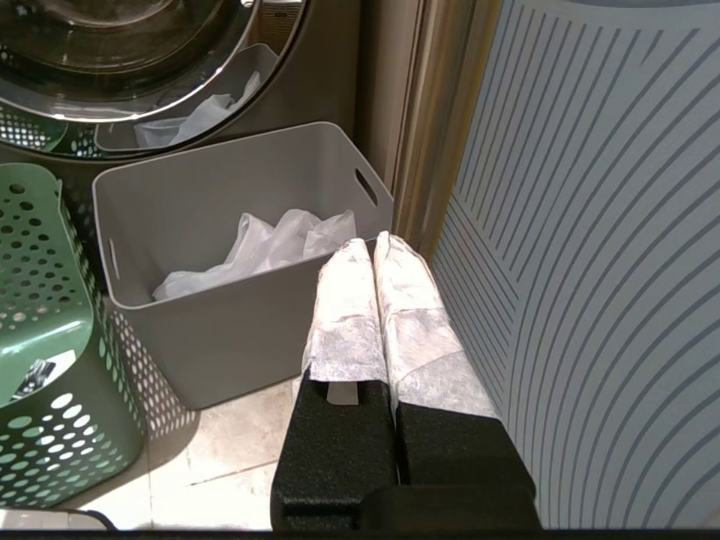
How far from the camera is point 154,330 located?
512mm

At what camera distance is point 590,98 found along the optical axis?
25.4 centimetres

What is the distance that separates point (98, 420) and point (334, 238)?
35.3 centimetres

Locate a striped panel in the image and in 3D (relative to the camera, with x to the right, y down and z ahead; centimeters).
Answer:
(638, 262), at (13.7, -0.4, 24.4)

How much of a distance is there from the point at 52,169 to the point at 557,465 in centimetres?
67.5

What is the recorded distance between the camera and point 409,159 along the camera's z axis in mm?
315

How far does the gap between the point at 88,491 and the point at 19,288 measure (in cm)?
32.3

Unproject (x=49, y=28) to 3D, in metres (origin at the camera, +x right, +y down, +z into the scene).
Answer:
(-0.345, -0.269, 0.515)

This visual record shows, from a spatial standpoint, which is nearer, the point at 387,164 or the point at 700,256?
the point at 700,256

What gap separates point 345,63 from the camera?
0.675 meters

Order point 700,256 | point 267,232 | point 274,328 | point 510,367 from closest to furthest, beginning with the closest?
point 700,256 → point 510,367 → point 274,328 → point 267,232

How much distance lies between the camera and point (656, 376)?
9.75 inches

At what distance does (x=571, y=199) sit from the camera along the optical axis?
27.8cm

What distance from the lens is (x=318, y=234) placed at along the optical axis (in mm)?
656

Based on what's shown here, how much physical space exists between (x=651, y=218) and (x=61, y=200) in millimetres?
649

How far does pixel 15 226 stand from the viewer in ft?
2.129

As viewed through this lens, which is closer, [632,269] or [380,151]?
[632,269]

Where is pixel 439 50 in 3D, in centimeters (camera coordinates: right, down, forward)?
(3.9, -10.8, 24.1)
